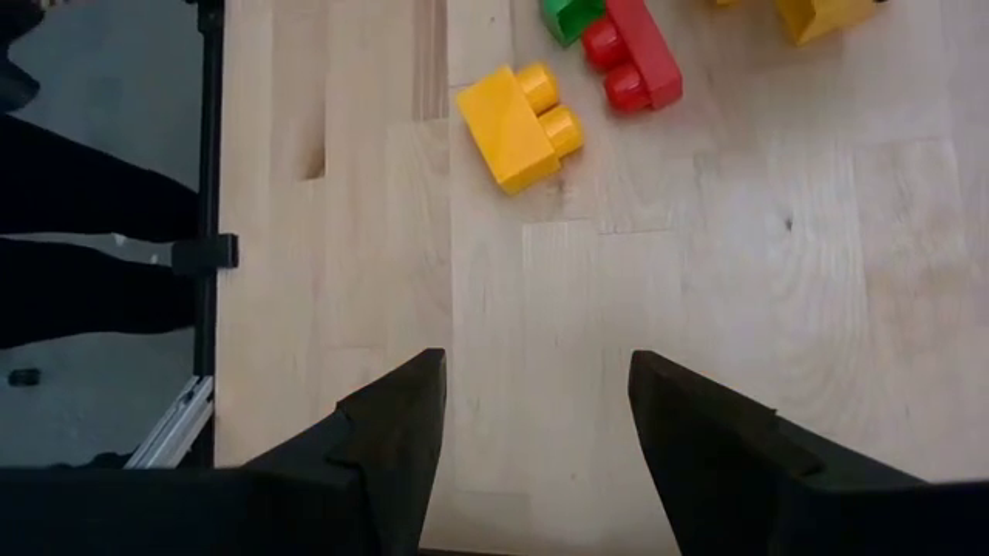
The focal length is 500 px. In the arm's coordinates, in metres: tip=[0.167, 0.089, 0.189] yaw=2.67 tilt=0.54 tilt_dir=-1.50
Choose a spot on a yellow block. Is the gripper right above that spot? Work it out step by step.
Yellow block: pixel (812, 25)
Spot straight below the gripper: (613, 343)
Offset right in the picture ~ 0.110 m
Offset up in the picture ~ 0.172 m
Picture right, in the arm's axes = (cos(yaw), sin(yaw)) = (cos(2.67), sin(2.67)) = (-0.891, 0.454)
Picture up, in the arm's axes = (-sin(yaw), cos(yaw)) = (-0.454, -0.891)
Move = offset right * picture right + offset up * picture up = 0.110 * (-0.891, 0.454) + 0.172 * (-0.454, -0.891) = (-0.176, -0.103) m
New position = tip + move = (0.167, 0.089) + (-0.176, -0.103) = (-0.009, -0.014) m
Length of the move = sqrt((-0.176)**2 + (-0.103)**2) = 0.204 m
Lined up (within 0.02 m)? 0.204 >= 0.02, so no
